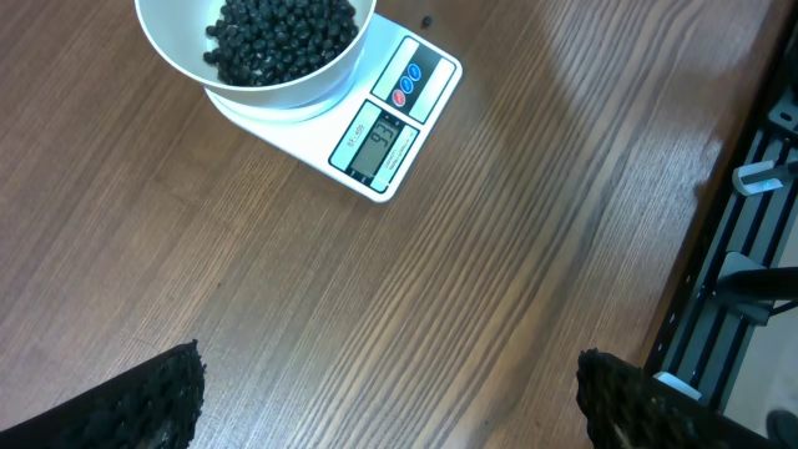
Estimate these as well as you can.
### How much more forward travel do the fingers need to be level with the scale located at 355,132 in inches?
10.7

### If the end effector should aim straight at the bowl located at 176,19, what in-plane move is needed in inches?
left 6.7, up 3.1

### Does the TCP fall short of the bowl located at 176,19 after 5.7 inches along its heading? Write 1 for yes and 0 for no.
1

